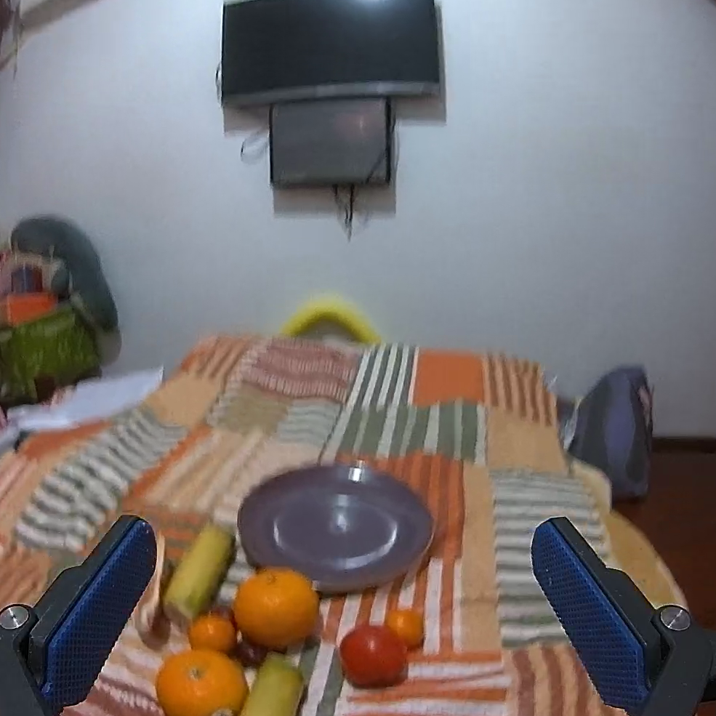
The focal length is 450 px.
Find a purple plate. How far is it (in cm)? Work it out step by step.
Pixel: (335, 525)
Opposite edges: (237, 533), (433, 523)
Apparent span = sqrt((433 - 237)^2 + (533 - 523)^2) = 196 px
Actual span: about 19.3 cm
Depth = focal length * actual span / apparent span = 450 * 19.3 / 196 = 44.3 cm
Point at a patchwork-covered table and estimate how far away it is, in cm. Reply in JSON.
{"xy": [450, 651], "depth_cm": 31.0}
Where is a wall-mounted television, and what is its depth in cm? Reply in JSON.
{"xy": [331, 42], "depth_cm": 111.4}
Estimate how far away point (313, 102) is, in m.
1.208
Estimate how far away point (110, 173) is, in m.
1.449
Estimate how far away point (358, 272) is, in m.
1.492
